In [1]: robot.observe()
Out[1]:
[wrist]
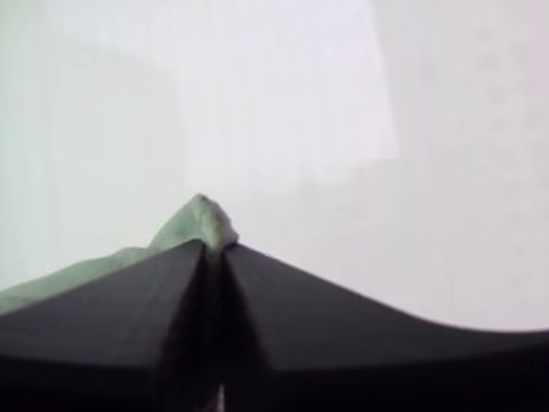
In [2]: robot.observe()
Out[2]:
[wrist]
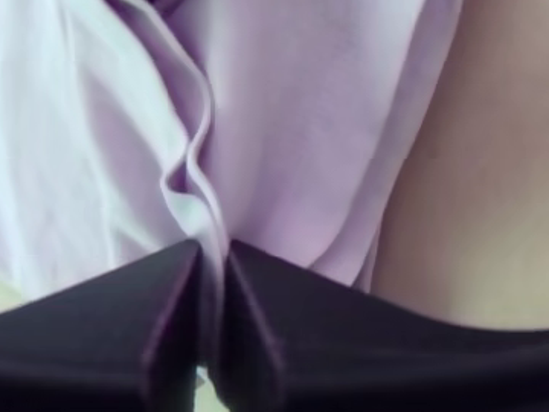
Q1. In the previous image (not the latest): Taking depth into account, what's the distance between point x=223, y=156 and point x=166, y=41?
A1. 182 millimetres

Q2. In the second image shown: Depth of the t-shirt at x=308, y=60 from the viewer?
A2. 116 millimetres

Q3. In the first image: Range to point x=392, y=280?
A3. 644 millimetres

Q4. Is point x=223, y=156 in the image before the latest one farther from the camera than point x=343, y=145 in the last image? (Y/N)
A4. Y

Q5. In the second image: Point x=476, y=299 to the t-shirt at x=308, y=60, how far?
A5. 74 millimetres

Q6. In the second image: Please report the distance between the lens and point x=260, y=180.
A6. 117 millimetres

